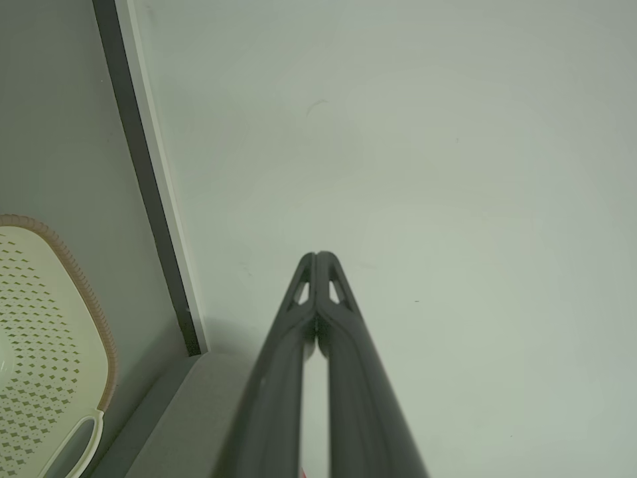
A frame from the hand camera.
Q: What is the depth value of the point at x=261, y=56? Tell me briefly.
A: 45.5 centimeters from the camera.
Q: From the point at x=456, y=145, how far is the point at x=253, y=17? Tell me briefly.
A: I get 33.3 centimeters.
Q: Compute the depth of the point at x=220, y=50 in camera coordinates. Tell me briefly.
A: Looks like 46.0 centimeters.
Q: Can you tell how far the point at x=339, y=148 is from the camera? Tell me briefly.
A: Approximately 48.5 centimeters.
